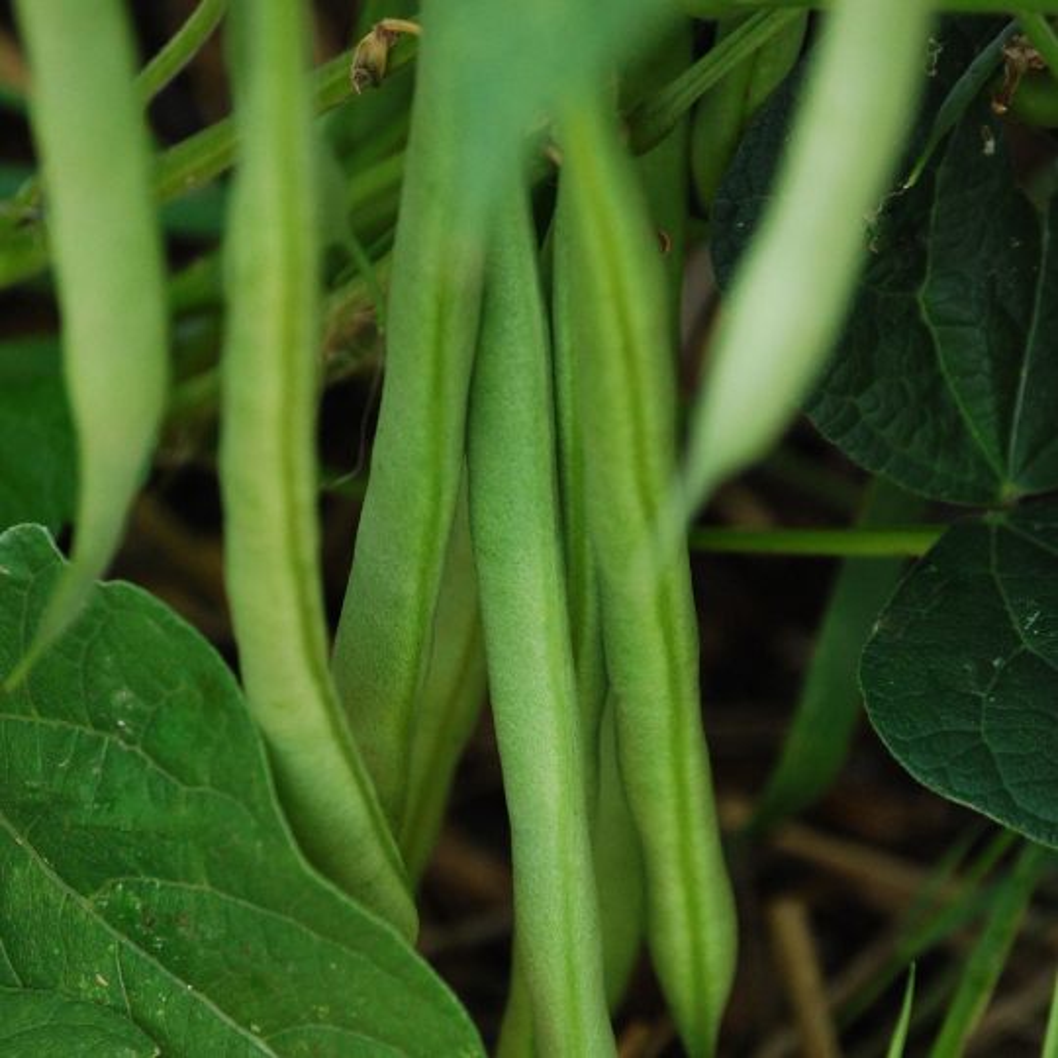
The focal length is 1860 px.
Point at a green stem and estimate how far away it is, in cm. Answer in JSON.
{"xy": [819, 541], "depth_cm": 25.0}
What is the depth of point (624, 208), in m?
0.16
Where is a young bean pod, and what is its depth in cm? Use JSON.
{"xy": [445, 694], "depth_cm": 23.5}
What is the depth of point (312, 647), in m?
0.18
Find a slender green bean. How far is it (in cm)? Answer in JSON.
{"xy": [575, 520], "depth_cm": 20.7}
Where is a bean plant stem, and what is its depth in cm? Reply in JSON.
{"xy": [700, 81], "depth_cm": 20.8}
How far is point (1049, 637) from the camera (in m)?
0.23
